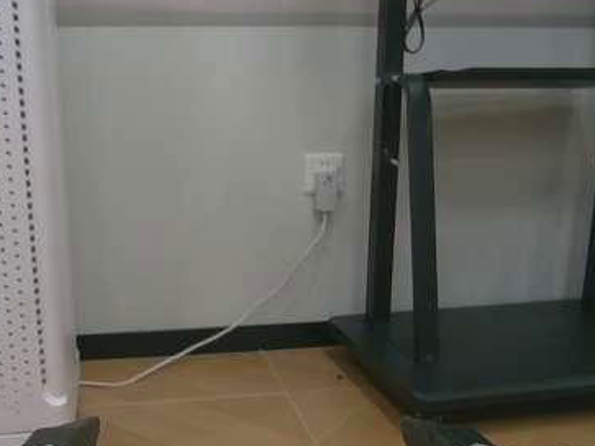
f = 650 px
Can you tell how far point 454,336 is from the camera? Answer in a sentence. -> In this image, the depth of point 454,336 is roughly 1.301 m.
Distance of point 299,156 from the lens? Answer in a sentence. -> The distance from the camera to point 299,156 is 1.398 m.
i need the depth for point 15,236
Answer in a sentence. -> In camera coordinates, point 15,236 has a depth of 0.781 m.
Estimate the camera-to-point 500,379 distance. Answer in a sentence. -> Measured from the camera, point 500,379 is 1.107 m away.
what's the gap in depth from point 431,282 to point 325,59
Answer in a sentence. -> The depth of point 325,59 exceeds that of point 431,282 by 0.217 m.
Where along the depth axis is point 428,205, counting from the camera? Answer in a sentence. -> Point 428,205 lies at roughly 1.161 m from the camera.
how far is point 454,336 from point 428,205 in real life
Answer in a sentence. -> Point 428,205 and point 454,336 are 0.302 m apart.
